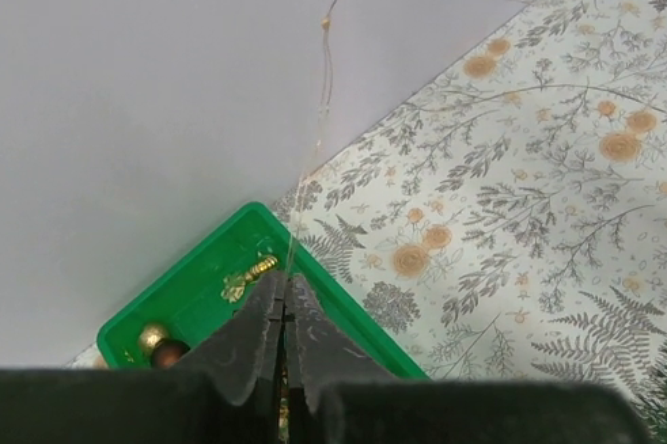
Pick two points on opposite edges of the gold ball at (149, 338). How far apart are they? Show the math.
True span ~ 3.8 cm
Opposite edges: (140, 348), (164, 324)
Span in pixels = sqrt((164 - 140)**2 + (348 - 324)**2) = 34 px
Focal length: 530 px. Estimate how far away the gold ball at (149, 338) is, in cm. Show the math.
Depth = focal length * true span / span in pixels = 530 * 3.8 / 34 = 59.2 cm
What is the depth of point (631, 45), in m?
0.64
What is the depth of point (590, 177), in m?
0.57
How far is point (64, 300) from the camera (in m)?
0.59
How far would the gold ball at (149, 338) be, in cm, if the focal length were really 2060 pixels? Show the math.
Depth = focal length * true span / span in pixels = 2060 * 3.8 / 34 = 230.2 cm
